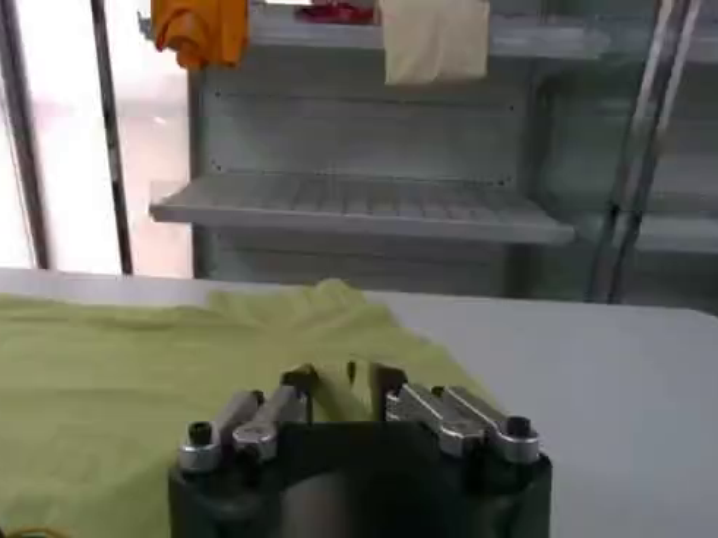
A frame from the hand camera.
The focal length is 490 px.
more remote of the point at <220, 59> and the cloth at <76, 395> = the point at <220, 59>
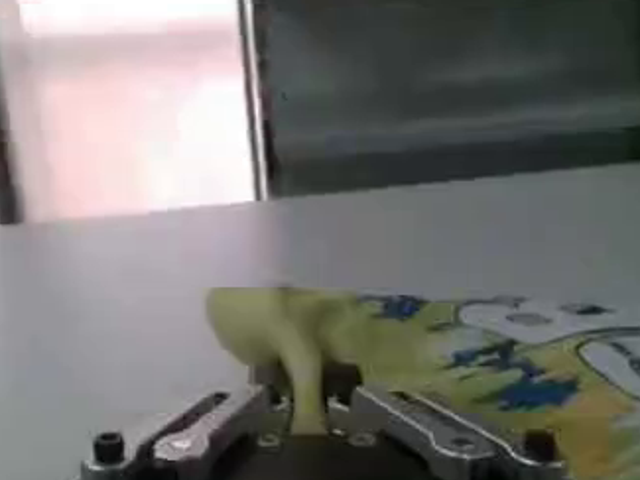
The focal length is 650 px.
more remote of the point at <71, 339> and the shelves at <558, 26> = the shelves at <558, 26>
